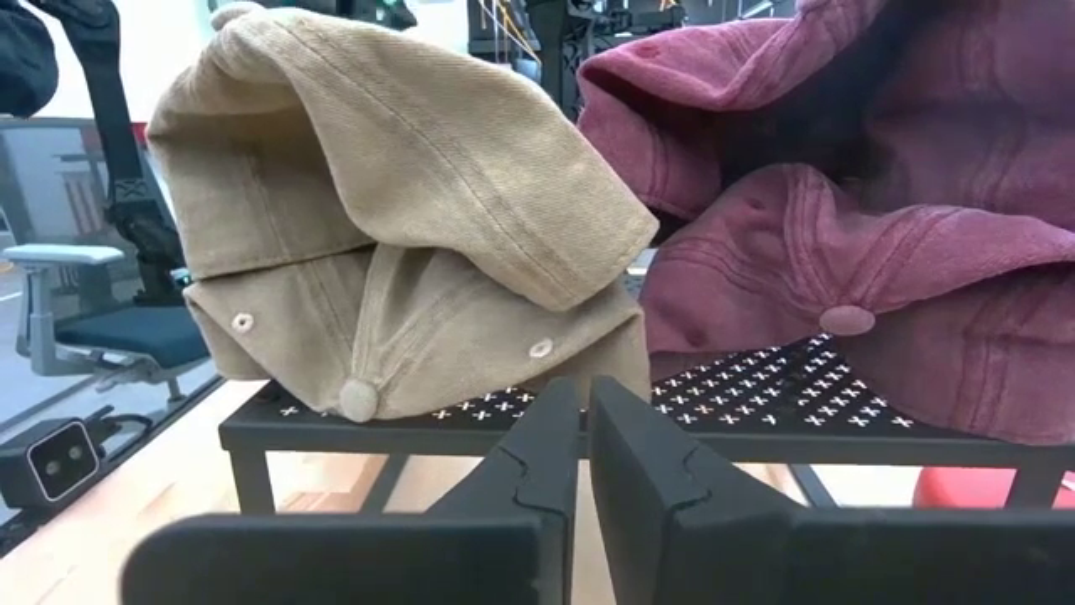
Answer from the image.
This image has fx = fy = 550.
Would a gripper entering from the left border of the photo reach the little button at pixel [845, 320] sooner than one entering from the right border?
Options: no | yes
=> no
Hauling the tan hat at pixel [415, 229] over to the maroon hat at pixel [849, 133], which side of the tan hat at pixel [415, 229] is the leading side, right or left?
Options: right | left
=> right
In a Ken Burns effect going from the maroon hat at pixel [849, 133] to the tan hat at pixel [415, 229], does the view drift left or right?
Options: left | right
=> left
